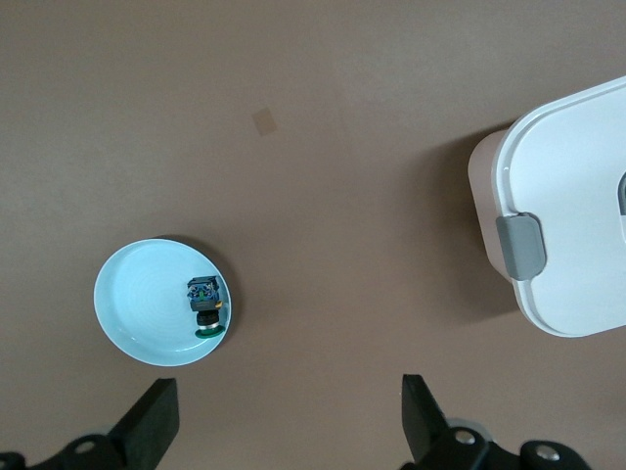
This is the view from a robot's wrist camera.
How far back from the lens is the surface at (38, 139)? about 47.5 cm
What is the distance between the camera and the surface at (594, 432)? about 58.1 cm
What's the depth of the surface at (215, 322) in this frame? about 50.6 cm
